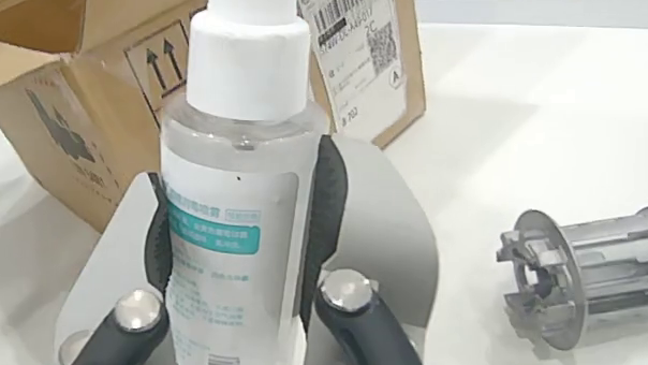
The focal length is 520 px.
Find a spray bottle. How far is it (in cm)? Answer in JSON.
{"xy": [238, 144], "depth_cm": 10.2}
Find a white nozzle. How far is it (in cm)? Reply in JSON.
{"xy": [248, 46], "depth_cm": 9.9}
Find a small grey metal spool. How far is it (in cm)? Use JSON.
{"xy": [644, 262], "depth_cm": 19.8}
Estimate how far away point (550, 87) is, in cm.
38.3
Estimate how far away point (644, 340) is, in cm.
21.5
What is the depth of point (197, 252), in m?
0.115
